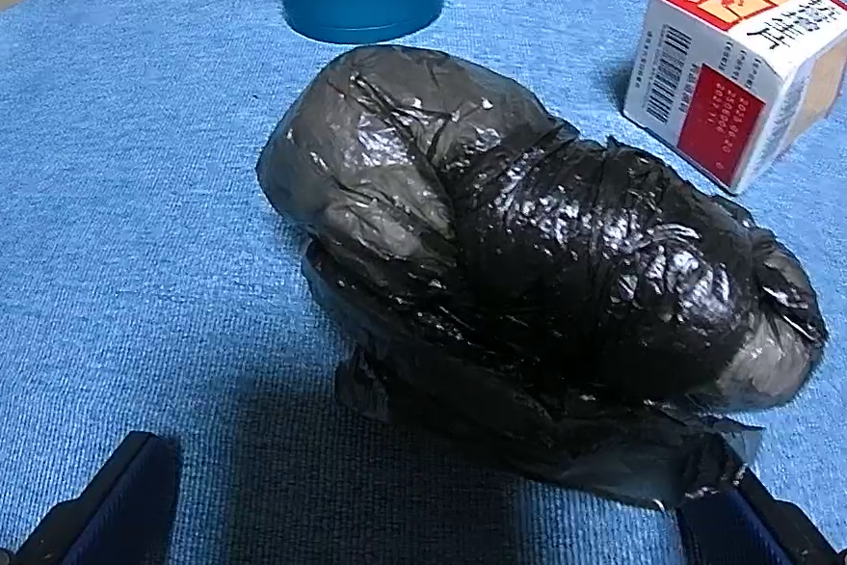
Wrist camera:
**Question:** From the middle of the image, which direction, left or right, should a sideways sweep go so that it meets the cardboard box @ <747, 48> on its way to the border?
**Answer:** right

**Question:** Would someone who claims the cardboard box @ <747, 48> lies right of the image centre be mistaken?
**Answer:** no

